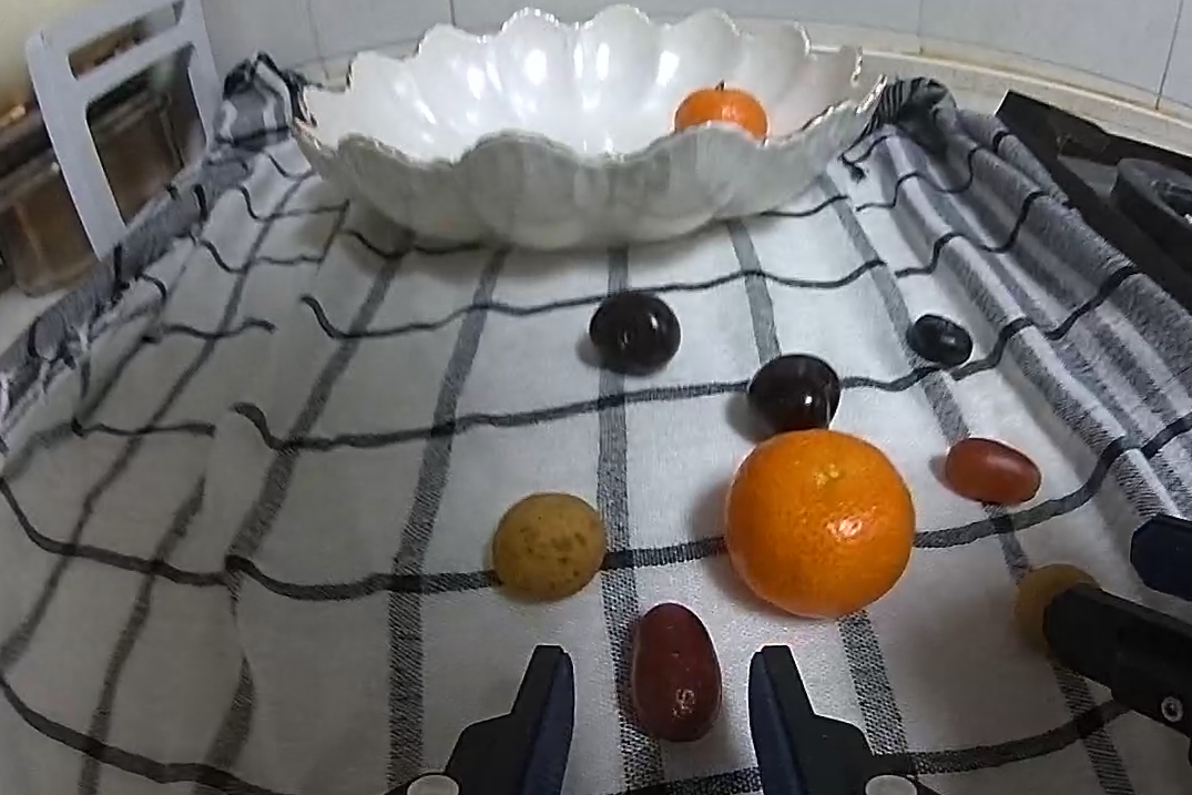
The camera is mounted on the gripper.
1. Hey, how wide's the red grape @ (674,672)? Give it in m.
My estimate is 0.019 metres.
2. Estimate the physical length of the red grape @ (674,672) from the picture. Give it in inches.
around 1.2 inches
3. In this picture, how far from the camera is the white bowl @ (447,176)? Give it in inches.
The depth is 8.1 inches.
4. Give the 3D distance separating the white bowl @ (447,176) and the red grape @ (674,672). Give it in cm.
Approximately 17.5 centimetres.
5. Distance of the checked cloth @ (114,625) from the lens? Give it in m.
0.153 metres.
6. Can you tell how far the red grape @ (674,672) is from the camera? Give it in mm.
It's about 137 millimetres away.
